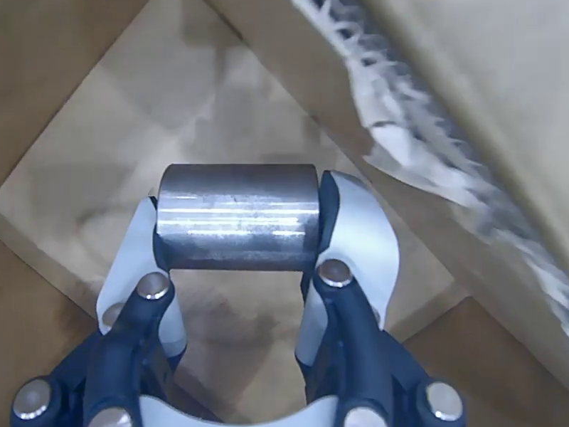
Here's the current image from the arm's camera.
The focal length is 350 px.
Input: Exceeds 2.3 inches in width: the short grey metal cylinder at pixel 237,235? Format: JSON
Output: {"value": false}
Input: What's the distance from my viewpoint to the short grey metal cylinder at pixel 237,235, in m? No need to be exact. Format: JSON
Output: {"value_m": 0.11}
